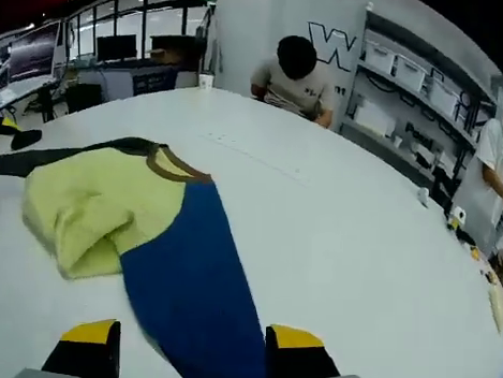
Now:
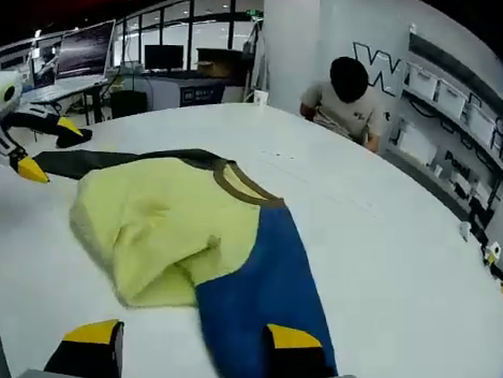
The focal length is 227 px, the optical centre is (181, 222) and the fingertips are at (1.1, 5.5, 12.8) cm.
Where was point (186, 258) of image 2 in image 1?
[111, 232]
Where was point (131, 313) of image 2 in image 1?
[71, 284]
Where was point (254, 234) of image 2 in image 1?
[178, 208]
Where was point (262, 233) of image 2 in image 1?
[185, 206]
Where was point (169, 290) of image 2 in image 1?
[99, 260]
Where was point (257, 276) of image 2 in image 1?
[177, 243]
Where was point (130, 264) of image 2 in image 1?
[66, 242]
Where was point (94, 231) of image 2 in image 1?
[39, 218]
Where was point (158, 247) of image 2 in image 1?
[89, 225]
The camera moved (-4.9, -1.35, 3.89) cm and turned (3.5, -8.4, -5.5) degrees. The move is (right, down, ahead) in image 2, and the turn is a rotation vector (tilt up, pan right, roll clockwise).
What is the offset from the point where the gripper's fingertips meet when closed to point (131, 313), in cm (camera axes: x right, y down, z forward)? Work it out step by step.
Match in image 1: (71, 284)
Lens distortion: too large to triangulate
Estimated depth ≈ 19.8 cm
Right of the camera ≈ -4.7 cm
Down from the camera ≈ 8.5 cm
From the fingertips = (right, down, depth) - fingertips = (-4.7, 8.5, 19.8) - (1.1, 5.5, 12.8) = (-5.8, 3.0, 7.0) cm
Between the fingers? no
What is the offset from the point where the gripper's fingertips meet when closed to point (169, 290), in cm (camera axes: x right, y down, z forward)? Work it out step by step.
Match in image 1: (99, 260)
Lens distortion: too large to triangulate
Estimated depth ≈ 21.4 cm
Right of the camera ≈ -1.2 cm
Down from the camera ≈ 6.6 cm
From the fingertips = (right, down, depth) - fingertips = (-1.2, 6.6, 21.4) - (1.1, 5.5, 12.8) = (-2.3, 1.1, 8.6) cm
Between the fingers? no
